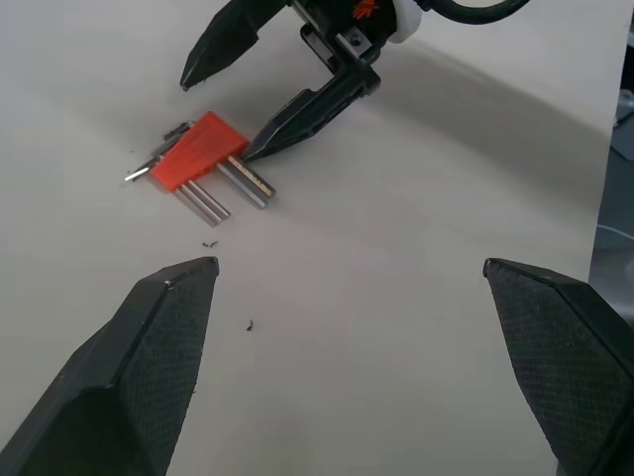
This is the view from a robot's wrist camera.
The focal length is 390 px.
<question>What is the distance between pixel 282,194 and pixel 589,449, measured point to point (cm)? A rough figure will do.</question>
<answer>16</answer>
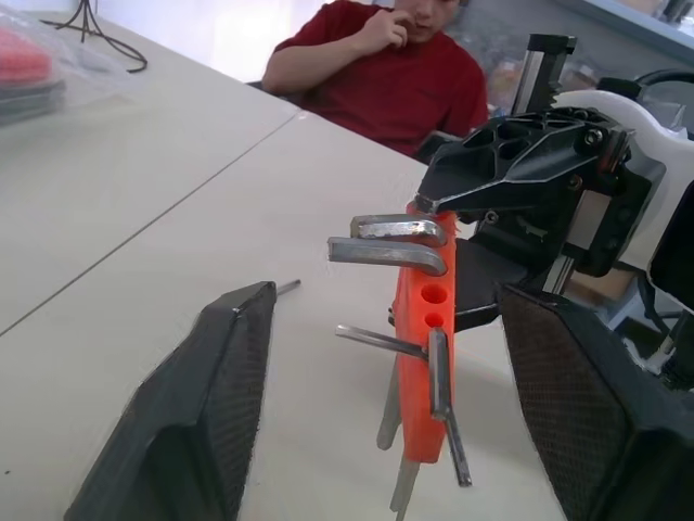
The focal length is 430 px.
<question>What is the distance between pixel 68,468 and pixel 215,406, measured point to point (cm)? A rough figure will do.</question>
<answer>17</answer>
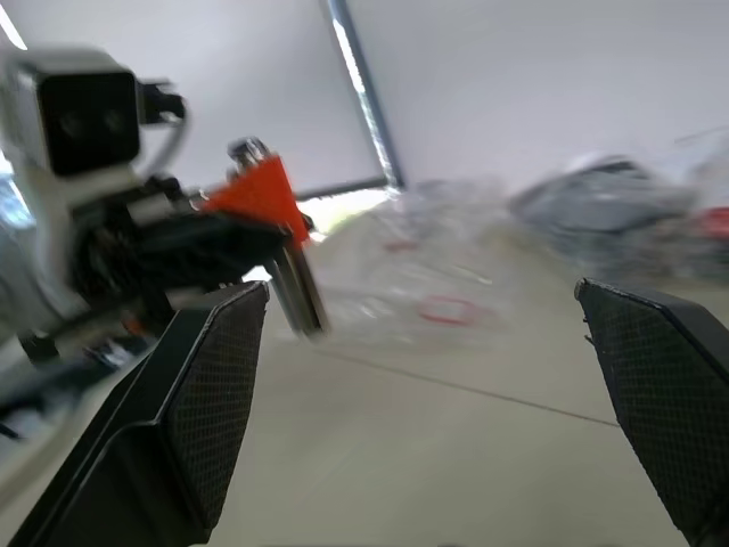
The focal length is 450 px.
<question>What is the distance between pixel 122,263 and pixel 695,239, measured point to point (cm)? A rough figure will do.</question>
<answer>42</answer>
